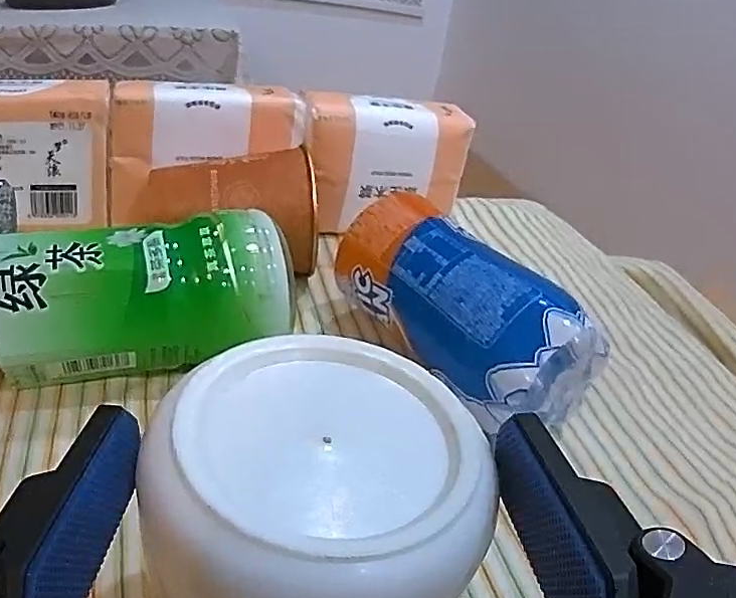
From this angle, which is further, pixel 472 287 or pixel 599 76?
pixel 599 76

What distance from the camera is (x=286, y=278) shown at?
244 mm

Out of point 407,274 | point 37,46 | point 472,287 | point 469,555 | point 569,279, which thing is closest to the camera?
point 469,555

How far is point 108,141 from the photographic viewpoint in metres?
0.319

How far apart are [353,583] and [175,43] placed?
989 millimetres

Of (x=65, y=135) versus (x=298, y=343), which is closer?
(x=298, y=343)

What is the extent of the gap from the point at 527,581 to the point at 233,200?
22.1 centimetres

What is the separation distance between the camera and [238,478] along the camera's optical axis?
0.101m

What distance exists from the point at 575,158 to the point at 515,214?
0.915 m

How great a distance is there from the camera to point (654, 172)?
42.47 inches

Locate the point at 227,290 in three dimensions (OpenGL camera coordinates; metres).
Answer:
(-0.053, 0.003, -0.231)

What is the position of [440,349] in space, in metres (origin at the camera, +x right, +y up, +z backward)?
(0.031, -0.021, -0.260)

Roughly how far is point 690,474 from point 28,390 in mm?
299

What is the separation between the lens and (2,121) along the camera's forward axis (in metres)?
0.288

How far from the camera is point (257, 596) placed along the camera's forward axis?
0.293 ft

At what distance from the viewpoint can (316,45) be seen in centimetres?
170.2

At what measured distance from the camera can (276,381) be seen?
124 millimetres

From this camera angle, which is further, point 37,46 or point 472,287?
point 37,46

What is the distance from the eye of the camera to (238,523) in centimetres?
9.3

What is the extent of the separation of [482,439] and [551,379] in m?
0.124

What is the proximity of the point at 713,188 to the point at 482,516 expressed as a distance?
1043 mm

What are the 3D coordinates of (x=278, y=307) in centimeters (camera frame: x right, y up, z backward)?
(-3.5, -0.3, -24.2)

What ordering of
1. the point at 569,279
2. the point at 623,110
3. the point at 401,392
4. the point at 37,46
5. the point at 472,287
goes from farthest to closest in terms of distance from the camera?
the point at 623,110
the point at 37,46
the point at 569,279
the point at 472,287
the point at 401,392
